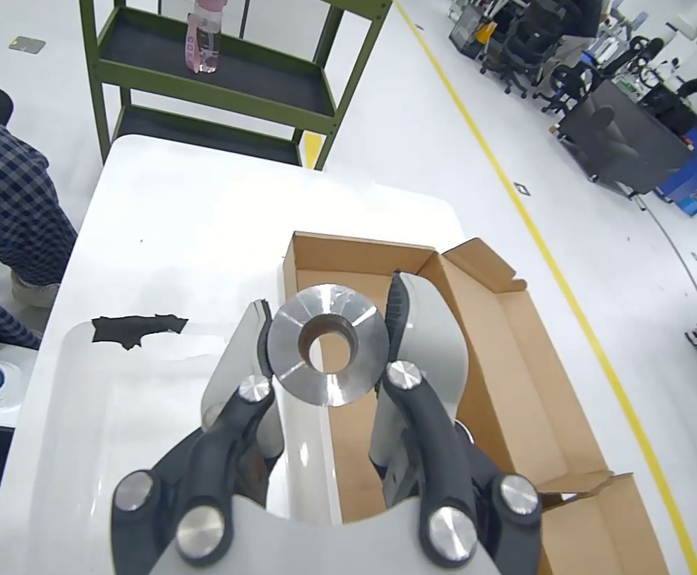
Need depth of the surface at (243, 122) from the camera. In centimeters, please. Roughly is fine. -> 146 cm.
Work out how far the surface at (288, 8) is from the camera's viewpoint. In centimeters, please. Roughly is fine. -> 157 cm.
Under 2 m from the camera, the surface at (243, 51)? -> Yes.
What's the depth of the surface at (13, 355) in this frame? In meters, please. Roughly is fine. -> 0.47 m.
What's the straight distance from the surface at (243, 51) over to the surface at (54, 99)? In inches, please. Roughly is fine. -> 30 in.
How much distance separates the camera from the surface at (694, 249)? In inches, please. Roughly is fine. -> 124 in.
